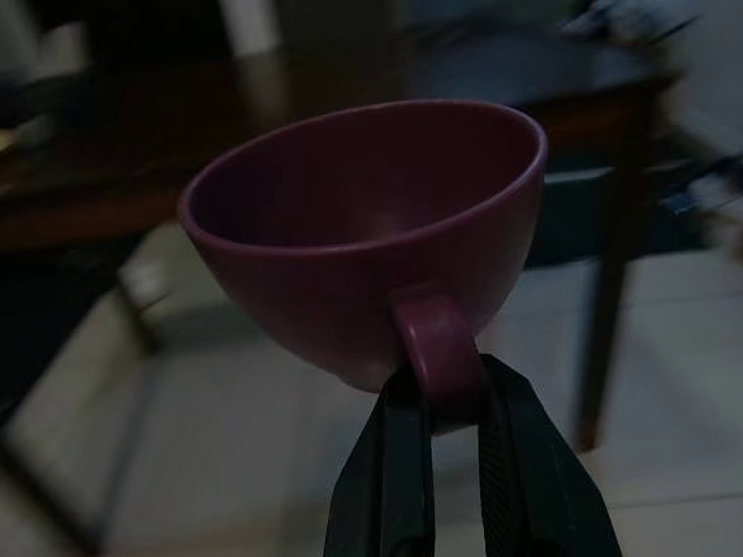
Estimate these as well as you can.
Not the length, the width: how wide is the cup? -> Maybe 8.0 centimeters.
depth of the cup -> Close to 17.0 centimeters.
